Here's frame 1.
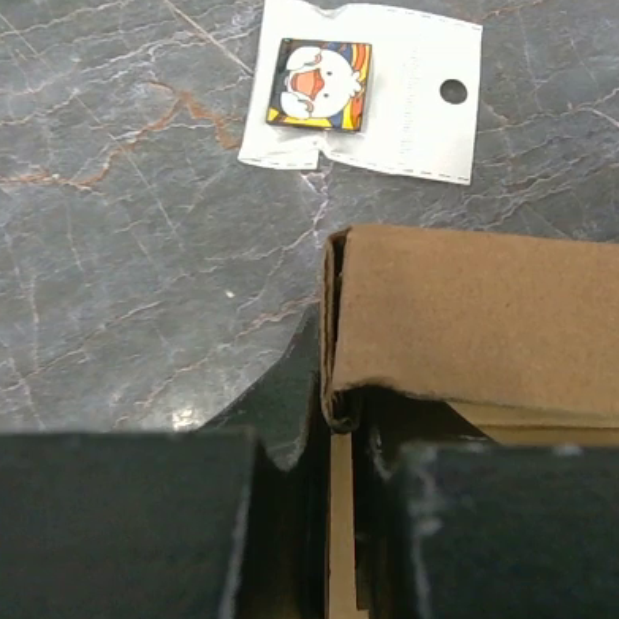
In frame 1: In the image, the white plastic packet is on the right.
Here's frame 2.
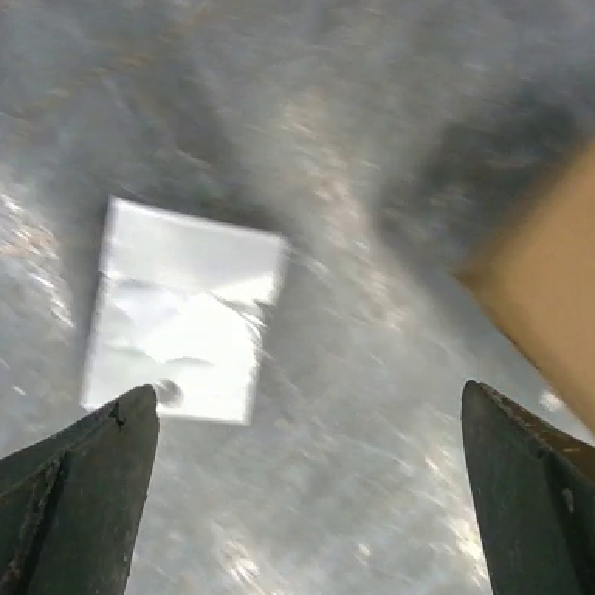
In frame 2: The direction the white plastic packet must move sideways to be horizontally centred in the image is right.
